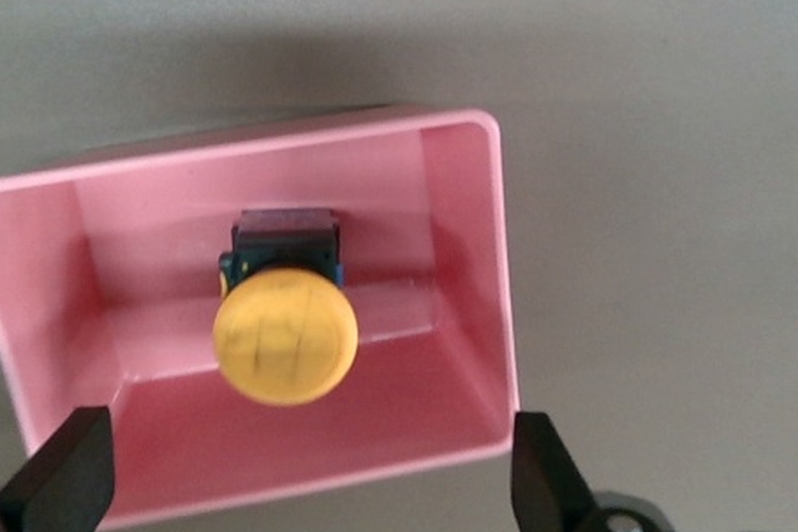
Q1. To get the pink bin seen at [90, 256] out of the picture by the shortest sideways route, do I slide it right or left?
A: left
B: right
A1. A

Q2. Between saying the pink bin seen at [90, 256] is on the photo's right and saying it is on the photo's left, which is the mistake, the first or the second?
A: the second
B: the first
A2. B

